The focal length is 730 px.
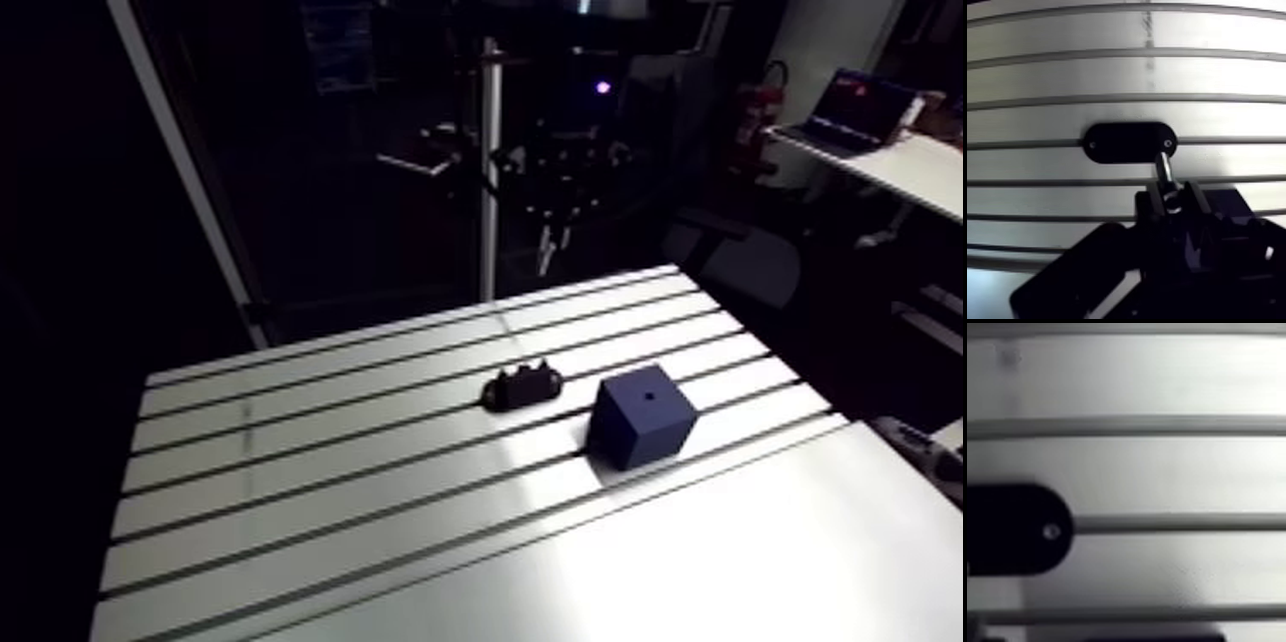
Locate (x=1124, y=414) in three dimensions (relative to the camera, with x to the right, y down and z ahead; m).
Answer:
(-0.001, -0.033, 0.355)

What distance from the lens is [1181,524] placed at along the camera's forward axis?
1.226 feet

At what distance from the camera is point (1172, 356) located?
34.9cm

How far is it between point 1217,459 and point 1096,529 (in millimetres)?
71

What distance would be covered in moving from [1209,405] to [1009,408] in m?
0.098

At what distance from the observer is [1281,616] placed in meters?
0.386

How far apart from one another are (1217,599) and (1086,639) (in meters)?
0.072

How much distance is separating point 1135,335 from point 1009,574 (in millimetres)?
134

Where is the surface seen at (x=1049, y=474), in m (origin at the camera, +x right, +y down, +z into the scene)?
(-0.038, -0.004, 0.359)

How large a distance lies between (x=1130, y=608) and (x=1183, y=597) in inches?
1.14

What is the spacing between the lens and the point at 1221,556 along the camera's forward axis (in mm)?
372

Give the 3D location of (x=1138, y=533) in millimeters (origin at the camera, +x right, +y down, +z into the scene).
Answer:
(6, 26, 368)

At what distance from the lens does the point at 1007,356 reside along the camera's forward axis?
1.130 ft

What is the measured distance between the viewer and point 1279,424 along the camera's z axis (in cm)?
36.3

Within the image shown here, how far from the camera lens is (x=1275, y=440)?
360 mm

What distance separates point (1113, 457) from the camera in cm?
35.8

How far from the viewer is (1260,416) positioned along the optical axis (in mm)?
361

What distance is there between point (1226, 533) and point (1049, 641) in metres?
0.110
